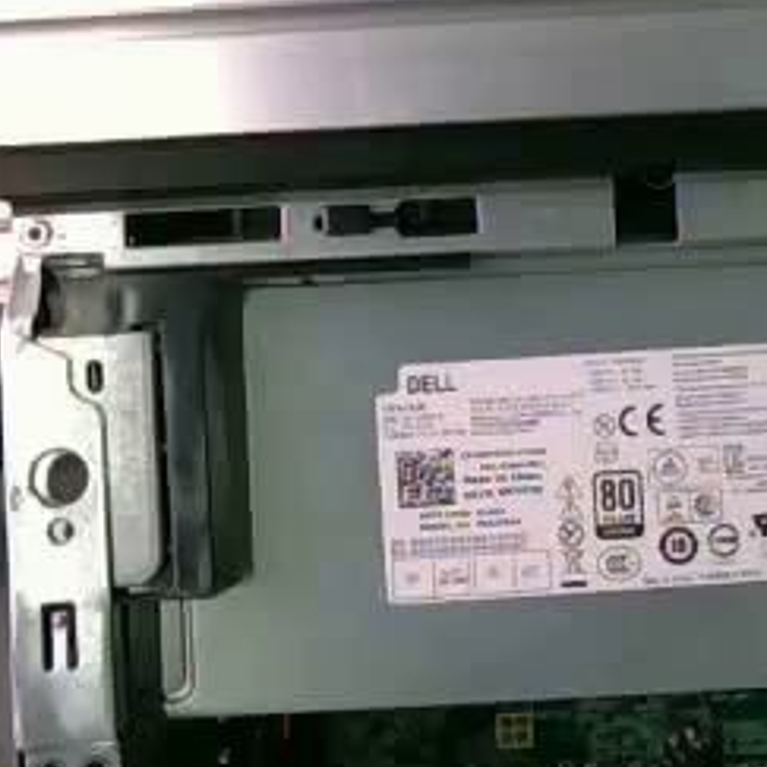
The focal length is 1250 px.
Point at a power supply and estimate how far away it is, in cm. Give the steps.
Pixel: (538, 500)
Endpoints: (517, 268), (538, 700)
Apparent size = sqrt((538 - 517)^2 + (700 - 268)^2) = 433 px
True size: about 7.7 cm
Distance from the camera = focal length * true size / apparent size = 1250 * 7.7 / 433 = 22.2 cm
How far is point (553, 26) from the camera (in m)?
0.384
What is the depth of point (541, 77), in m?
0.383
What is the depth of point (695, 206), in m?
0.215
